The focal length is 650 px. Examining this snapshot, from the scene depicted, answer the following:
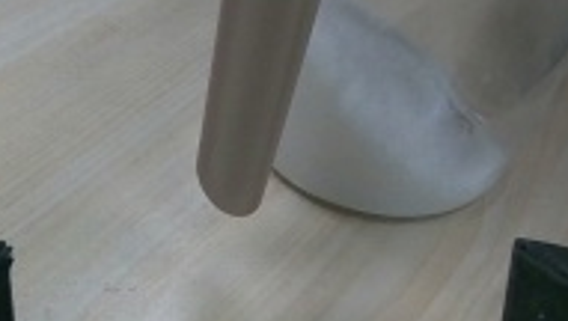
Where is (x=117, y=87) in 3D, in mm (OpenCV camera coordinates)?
(-51, -22, 197)

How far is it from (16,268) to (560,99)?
0.180 meters

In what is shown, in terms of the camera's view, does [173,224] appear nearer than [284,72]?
No

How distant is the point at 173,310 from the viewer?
14.7 cm

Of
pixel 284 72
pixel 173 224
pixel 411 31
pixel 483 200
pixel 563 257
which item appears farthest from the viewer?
pixel 483 200

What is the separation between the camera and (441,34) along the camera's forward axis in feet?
0.464

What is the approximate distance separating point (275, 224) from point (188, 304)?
34 mm

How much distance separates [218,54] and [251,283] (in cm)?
6.2

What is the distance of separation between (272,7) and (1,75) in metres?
0.120

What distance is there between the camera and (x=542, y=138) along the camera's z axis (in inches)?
8.41

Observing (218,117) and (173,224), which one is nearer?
(218,117)

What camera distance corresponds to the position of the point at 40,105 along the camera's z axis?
186mm

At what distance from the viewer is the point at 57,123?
18.3 centimetres

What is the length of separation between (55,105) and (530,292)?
143 millimetres

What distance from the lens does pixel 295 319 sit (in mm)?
152

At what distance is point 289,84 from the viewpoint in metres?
0.118

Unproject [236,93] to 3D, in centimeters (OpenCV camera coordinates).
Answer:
(-0.9, -1.2, 12.1)

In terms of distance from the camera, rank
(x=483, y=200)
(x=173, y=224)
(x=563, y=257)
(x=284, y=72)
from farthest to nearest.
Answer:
(x=483, y=200), (x=173, y=224), (x=284, y=72), (x=563, y=257)

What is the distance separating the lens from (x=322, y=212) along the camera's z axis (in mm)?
177

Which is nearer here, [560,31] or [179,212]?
[560,31]

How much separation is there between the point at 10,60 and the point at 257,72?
0.379 feet

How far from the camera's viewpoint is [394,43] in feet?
0.478

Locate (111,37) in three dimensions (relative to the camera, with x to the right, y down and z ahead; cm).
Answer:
(-5.8, -4.1, 21.4)
